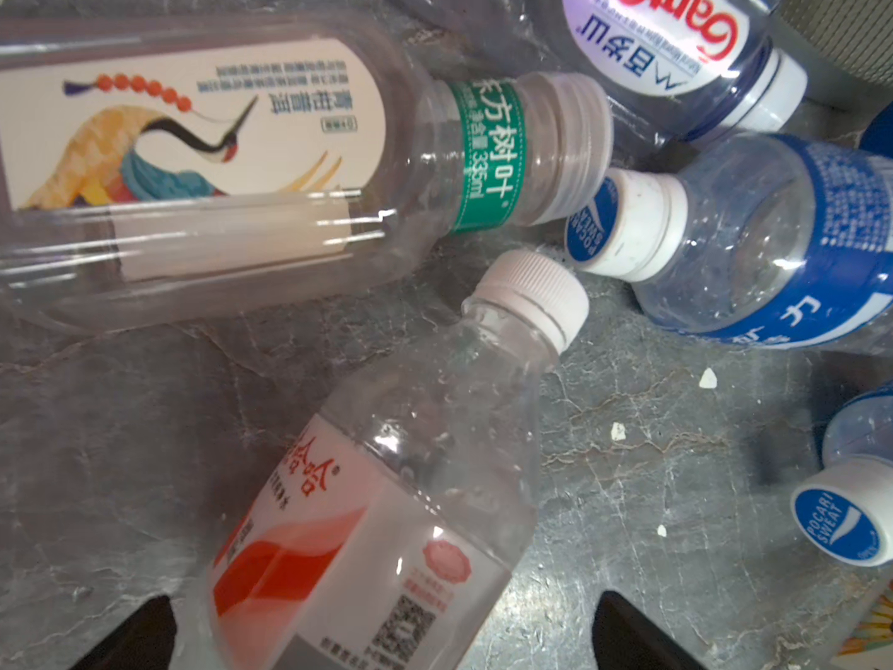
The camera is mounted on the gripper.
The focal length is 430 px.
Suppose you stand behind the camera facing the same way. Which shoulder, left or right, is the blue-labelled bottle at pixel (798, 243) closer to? Right
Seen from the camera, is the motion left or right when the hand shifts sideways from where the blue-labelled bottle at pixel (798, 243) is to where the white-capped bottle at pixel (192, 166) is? Left
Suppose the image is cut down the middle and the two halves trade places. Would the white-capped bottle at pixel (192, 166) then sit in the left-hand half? No
